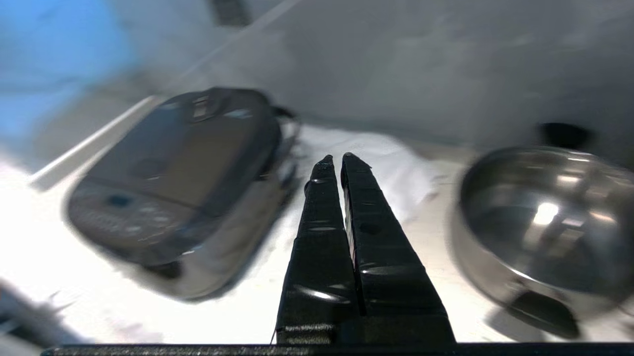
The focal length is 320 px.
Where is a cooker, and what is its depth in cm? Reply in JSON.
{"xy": [183, 183], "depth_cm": 43.1}
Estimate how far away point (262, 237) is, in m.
0.584
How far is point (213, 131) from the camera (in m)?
0.487
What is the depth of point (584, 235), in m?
0.461
